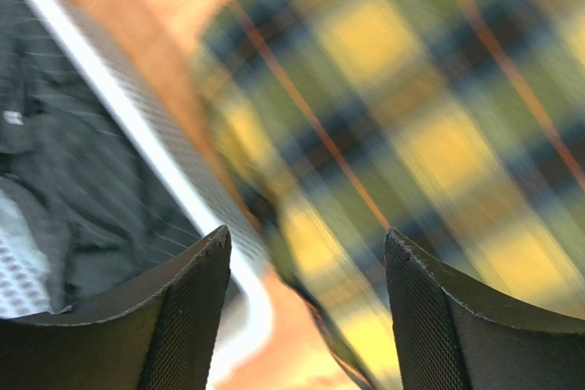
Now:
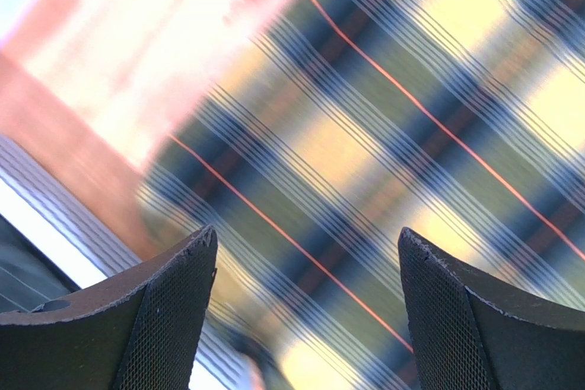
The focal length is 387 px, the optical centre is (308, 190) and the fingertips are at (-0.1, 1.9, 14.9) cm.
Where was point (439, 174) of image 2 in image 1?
[470, 83]
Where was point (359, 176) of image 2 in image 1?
[388, 70]
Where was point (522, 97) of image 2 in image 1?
[581, 19]
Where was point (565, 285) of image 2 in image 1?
[570, 219]
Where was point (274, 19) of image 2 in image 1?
out of view
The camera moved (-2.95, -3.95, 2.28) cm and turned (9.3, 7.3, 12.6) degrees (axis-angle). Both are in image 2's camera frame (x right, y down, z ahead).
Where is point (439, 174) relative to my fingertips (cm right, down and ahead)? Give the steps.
In image 1: (470, 83)
Lens distortion: small
With the camera's turn undone = (470, 83) rotated by (-9.3, -7.3, -12.6) degrees = (392, 126)
Parallax in y = 126 − 174 = -48 px
Pixels from centre = 126 − 190 = -64 px
Depth = (focal length × move down − pixels from centre × move ahead) ÷ parallax = (387 × (-3.95) − (-64) × 2.28) ÷ (-48) = (-1528.65 − (-145.92)) ÷ (-48) = -1382.73 ÷ (-48) = 28.8 cm
Right of the camera = (x − centre x) × depth ÷ focal length = (439 − 308) × 28.8 ÷ 387 = 9.7 cm
Down from the camera = (y − centre y) × depth ÷ focal length = (174 − 190) × 28.8 ÷ 387 = -1.2 cm
Offset = (right, down, depth) − fingertips = (9.7, -1.2, 28.8) − (-0.1, 1.9, 14.9) = (9.8, -3.1, 13.9) cm
Is that point where the fingertips would close? no
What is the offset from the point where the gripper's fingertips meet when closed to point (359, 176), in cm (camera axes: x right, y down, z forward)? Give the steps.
In image 1: (388, 70)
Lens distortion: small
With the camera's turn undone = (388, 70) rotated by (-9.3, -7.3, -12.6) degrees = (316, 128)
Parallax in y = 128 − 176 = -48 px
Pixels from centre = 128 − 190 = -62 px
Depth = (focal length × move down − pixels from centre × move ahead) ÷ parallax = (387 × (-3.95) − (-62) × 2.28) ÷ (-48) = (-1528.65 − (-141.36)) ÷ (-48) = -1387.29 ÷ (-48) = 28.9 cm
Right of the camera = (x − centre x) × depth ÷ focal length = (359 − 308) × 28.9 ÷ 387 = 3.8 cm
Down from the camera = (y − centre y) × depth ÷ focal length = (176 − 190) × 28.9 ÷ 387 = -1.0 cm
Offset = (right, down, depth) − fingertips = (3.8, -1.0, 28.9) − (-0.1, 1.9, 14.9) = (3.9, -2.9, 14.0) cm
Is that point where the fingertips would close? no
